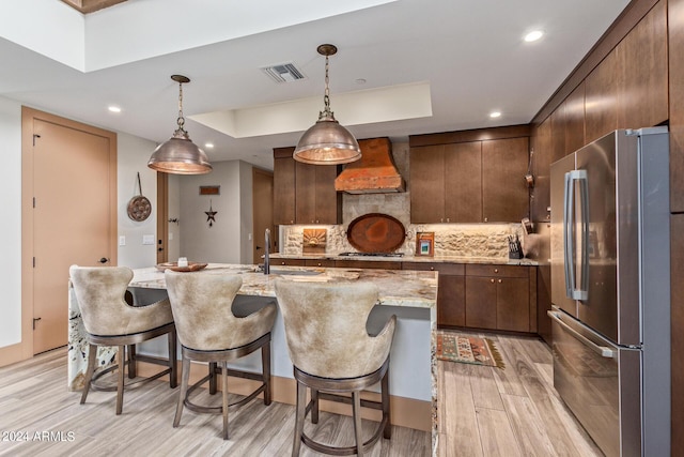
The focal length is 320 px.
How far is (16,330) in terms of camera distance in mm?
3260

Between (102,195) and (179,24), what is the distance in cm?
275

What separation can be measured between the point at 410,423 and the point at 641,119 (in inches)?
88.1

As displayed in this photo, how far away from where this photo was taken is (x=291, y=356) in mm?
1748

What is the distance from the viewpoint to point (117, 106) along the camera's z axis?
3.39 m

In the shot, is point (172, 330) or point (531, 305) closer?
point (172, 330)

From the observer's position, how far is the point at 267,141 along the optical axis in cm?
480

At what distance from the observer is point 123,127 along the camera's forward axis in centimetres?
414

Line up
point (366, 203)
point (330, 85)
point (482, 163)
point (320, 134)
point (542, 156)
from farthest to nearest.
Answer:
1. point (366, 203)
2. point (482, 163)
3. point (542, 156)
4. point (330, 85)
5. point (320, 134)

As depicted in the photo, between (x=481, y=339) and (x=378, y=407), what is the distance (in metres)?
2.20

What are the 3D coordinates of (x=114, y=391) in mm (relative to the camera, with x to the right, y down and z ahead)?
(-1742, 1246, 2490)

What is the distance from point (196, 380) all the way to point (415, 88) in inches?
147

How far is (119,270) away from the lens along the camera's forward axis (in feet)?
7.24

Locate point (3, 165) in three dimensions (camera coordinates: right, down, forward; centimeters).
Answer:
(-328, -61, 315)

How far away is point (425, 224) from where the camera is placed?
4512 millimetres

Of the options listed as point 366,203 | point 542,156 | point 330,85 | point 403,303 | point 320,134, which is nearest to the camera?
point 403,303

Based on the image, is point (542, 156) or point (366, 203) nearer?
point (542, 156)

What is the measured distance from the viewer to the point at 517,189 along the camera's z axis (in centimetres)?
406

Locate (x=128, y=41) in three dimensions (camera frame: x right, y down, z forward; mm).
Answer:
(-1615, -1416, 2459)

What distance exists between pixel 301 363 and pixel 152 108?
3202mm

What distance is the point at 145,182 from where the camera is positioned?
464cm

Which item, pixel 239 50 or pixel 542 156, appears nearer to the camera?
pixel 239 50

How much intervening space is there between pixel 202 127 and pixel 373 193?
246 cm
